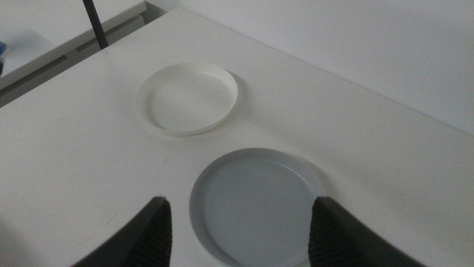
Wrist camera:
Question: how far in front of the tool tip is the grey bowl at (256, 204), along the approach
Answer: 32.3 centimetres

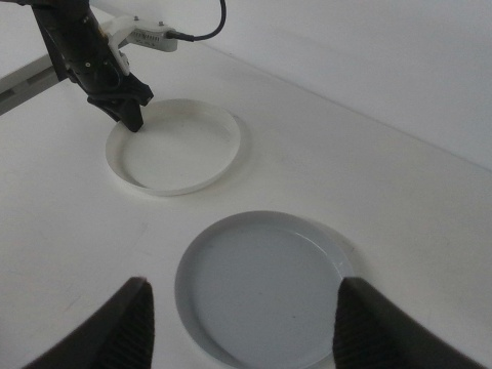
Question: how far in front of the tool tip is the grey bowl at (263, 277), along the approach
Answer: 33.2 centimetres

